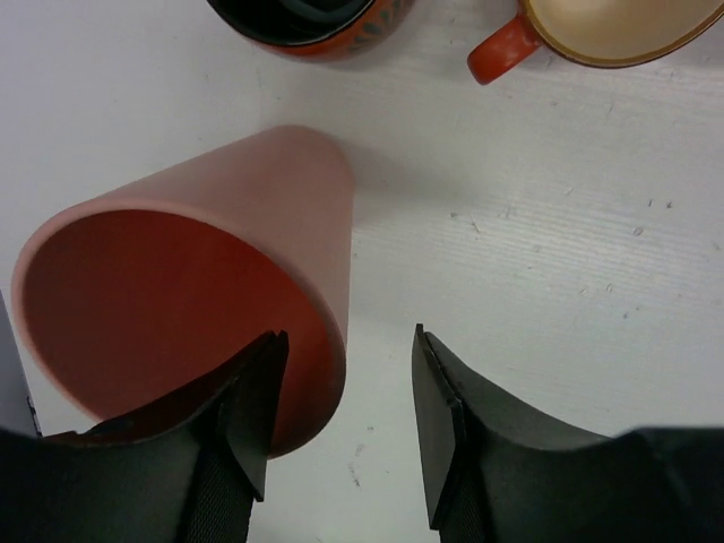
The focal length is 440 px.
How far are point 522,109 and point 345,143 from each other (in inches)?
3.18

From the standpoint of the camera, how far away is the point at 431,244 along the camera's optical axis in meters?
0.226

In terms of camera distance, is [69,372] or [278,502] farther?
[278,502]

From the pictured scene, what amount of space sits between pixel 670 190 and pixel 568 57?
0.325 ft

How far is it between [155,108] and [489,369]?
22.7 cm

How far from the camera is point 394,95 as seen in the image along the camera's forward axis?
0.197 meters

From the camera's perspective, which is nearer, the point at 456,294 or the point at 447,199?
the point at 447,199

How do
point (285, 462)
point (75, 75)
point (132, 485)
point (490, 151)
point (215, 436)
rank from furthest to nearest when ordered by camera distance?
point (285, 462) → point (75, 75) → point (490, 151) → point (215, 436) → point (132, 485)

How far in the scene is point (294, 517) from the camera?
35.9 cm

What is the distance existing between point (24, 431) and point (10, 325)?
0.121 metres

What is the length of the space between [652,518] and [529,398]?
24.3cm

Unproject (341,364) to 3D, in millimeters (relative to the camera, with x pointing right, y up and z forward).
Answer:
(-7, -23, 115)

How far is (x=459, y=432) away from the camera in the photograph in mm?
80

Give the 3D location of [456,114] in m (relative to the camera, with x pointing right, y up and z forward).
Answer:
(0.039, 0.071, 0.196)

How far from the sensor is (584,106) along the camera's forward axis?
0.605 feet

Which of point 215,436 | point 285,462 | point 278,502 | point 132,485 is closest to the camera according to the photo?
point 132,485

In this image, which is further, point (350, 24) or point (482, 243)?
point (482, 243)

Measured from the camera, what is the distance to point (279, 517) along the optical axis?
363 millimetres

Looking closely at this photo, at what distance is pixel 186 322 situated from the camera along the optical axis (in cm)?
15.9

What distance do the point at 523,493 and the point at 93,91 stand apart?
26.1 cm

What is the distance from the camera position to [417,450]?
0.973 ft

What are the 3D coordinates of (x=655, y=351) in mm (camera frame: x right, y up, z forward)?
(151, -40, 230)

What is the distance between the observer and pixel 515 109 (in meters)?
0.190
